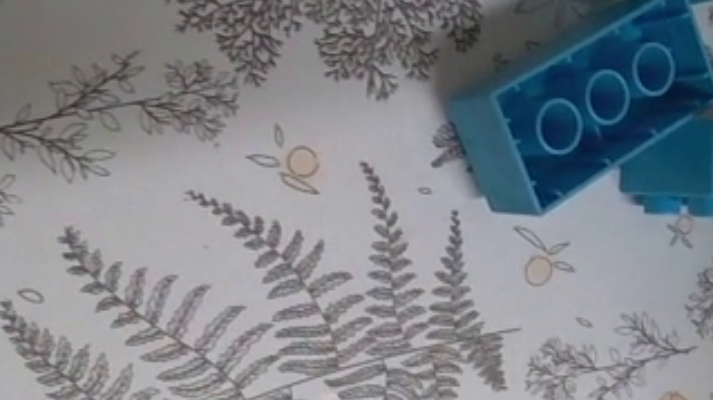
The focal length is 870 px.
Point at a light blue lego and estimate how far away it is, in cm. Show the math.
Pixel: (582, 106)
Edge pixels: (472, 170), (700, 38)
Size in pixels = √((700 − 472)² + (170 − 38)²) = 263 px
True size ≈ 6.7 cm
Distance = focal length × true size / size in pixels = 870 × 6.7 / 263 = 22.2 cm
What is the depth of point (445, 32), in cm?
21.6
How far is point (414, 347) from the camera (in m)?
0.22
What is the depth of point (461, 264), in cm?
22.2
